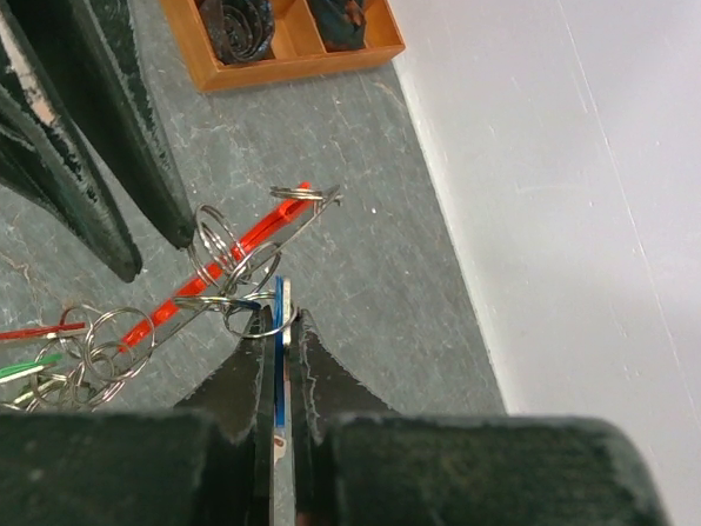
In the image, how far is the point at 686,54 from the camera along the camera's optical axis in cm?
59.9

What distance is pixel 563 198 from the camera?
719 millimetres

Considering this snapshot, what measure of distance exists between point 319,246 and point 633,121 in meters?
0.403

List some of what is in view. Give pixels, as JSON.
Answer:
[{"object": "blue key", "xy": [278, 313]}]

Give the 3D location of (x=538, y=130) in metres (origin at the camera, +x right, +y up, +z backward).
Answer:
(0.250, 0.180, -0.718)

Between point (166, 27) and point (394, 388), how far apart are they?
507mm

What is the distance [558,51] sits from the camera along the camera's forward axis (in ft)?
2.227

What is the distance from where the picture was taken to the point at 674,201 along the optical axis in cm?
63.9

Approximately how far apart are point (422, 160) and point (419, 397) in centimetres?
35.6

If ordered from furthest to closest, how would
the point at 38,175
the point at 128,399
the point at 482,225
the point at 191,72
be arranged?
the point at 482,225 > the point at 191,72 > the point at 128,399 > the point at 38,175

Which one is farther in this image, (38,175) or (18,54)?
(38,175)

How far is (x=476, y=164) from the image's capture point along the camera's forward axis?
787mm

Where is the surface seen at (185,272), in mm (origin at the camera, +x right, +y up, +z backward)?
(-166, -9, -494)

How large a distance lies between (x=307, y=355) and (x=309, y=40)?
1.982 ft

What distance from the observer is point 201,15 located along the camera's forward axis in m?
0.514

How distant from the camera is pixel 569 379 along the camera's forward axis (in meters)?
0.771

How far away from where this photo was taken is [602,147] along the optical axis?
0.674 m

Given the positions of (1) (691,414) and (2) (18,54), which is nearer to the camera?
(2) (18,54)
